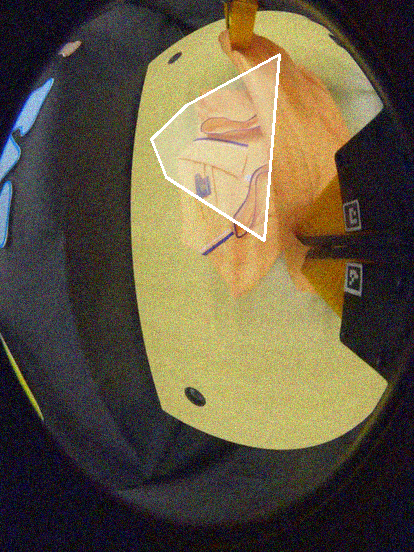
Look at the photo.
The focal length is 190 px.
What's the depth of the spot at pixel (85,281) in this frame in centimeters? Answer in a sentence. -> From where the picture was taken, the spot at pixel (85,281) is about 31.7 cm away.
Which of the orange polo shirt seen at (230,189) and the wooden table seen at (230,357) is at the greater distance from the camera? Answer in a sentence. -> For the orange polo shirt seen at (230,189) versus the wooden table seen at (230,357), the deeper object is the wooden table.
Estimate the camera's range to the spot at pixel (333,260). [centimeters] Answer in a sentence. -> From where the picture was taken, the spot at pixel (333,260) is about 7.9 cm away.
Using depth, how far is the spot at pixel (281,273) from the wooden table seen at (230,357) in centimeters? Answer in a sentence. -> Going straight from the spot at pixel (281,273) to the wooden table seen at (230,357) covers 19.4 cm.
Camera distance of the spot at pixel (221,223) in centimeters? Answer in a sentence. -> Along the camera's viewing axis, the spot at pixel (221,223) is 28.2 cm out.
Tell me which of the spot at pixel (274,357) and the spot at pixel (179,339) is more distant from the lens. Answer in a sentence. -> Of the two, the spot at pixel (274,357) and the spot at pixel (179,339), the farther is the spot at pixel (179,339).
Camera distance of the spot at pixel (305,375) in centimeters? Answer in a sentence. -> The distance from the camera to the spot at pixel (305,375) is 24.8 cm.
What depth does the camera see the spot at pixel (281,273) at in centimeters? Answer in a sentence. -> In this image, the depth of the spot at pixel (281,273) is roughly 25.1 cm.
